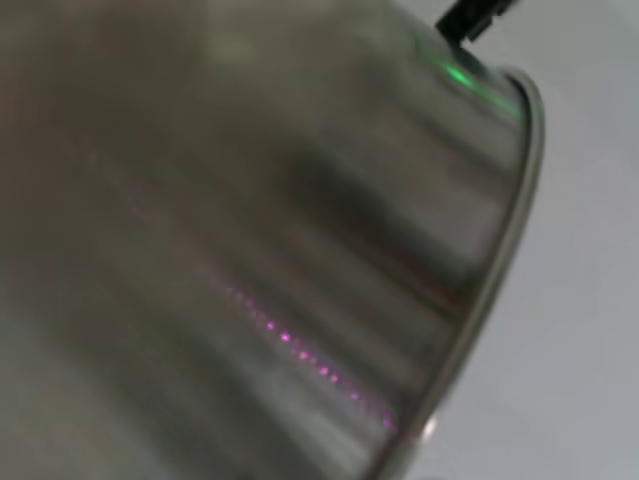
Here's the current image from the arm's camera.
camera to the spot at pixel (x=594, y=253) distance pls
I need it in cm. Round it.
I'd estimate 42 cm.
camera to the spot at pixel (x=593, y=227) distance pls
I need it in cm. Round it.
I'd estimate 42 cm.
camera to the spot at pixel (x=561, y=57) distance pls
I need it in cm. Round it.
I'd estimate 42 cm.
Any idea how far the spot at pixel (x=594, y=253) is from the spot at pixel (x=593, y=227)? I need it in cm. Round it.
Roughly 2 cm in a straight line.
